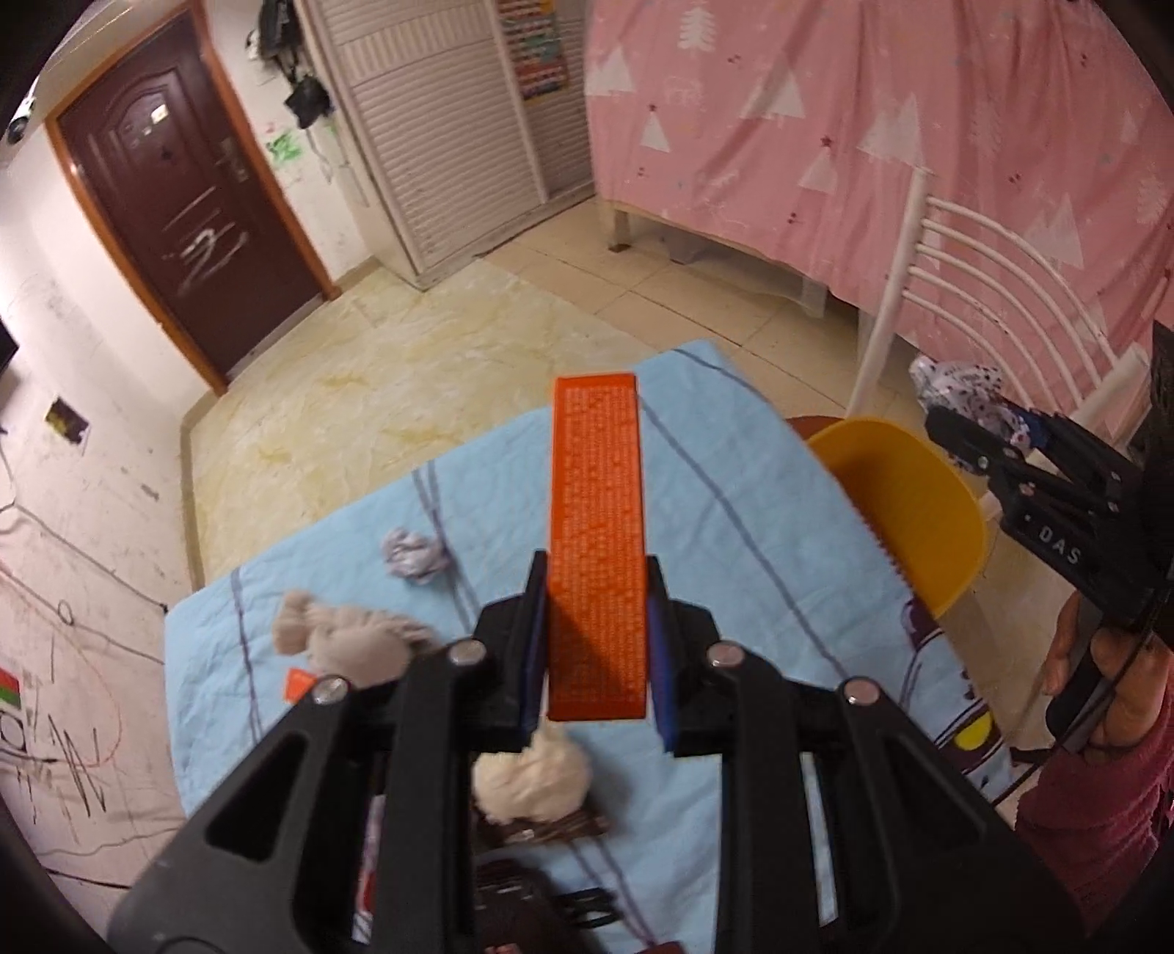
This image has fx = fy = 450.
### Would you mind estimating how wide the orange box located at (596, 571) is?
Best guess: 0.023 m.

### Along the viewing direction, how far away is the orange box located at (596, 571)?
Roughly 0.104 m.

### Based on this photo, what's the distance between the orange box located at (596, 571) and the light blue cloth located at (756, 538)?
I'd say 0.179 m.

